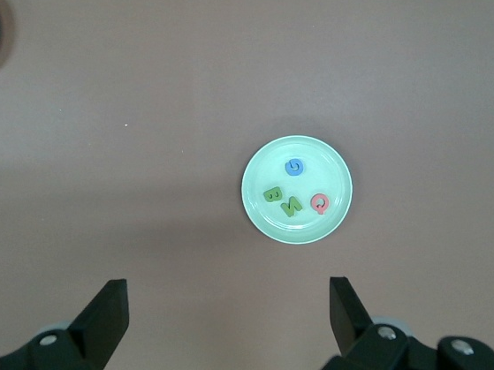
Q1. How much is the width of the plate located at (297, 188)?
A1. 7.8 in

